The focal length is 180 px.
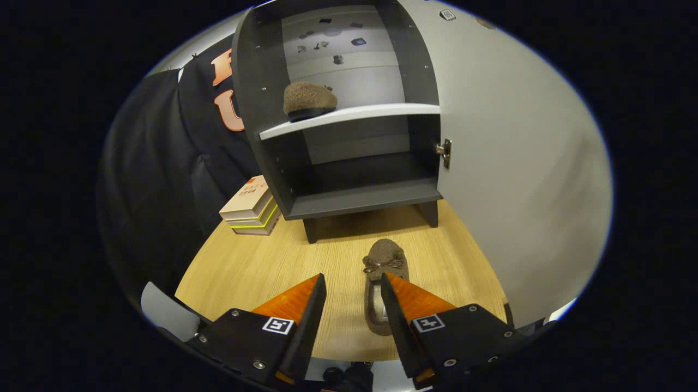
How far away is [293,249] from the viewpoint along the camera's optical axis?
16.62 inches

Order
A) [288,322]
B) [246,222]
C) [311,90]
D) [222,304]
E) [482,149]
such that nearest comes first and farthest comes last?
[288,322] → [482,149] → [311,90] → [222,304] → [246,222]

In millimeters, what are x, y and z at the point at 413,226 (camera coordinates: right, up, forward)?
(144, -63, 407)

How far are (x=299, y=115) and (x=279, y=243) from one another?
1.208 feet

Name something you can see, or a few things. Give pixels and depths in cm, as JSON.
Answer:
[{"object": "metal hinge", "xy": [445, 152], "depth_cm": 27.7}, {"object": "pale shelf", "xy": [349, 117], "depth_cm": 24.8}, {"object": "wooden table", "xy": [246, 267], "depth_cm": 39.3}]

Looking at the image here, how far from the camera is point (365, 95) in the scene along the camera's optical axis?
45.5 centimetres

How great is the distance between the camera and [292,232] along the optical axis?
47.3 cm

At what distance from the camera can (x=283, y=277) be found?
0.352 metres

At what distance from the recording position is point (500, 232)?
165 mm

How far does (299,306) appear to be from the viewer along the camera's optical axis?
92 mm

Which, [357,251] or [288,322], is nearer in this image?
[288,322]

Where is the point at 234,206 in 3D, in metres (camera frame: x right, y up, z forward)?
(-0.367, -0.010, 0.466)

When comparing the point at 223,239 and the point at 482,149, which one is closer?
the point at 482,149

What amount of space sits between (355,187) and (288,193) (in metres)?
0.158

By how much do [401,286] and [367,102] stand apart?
558 millimetres

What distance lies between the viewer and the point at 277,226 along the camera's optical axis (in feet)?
1.668

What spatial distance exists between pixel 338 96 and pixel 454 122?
15.24 inches

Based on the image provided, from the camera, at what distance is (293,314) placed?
0.081 metres
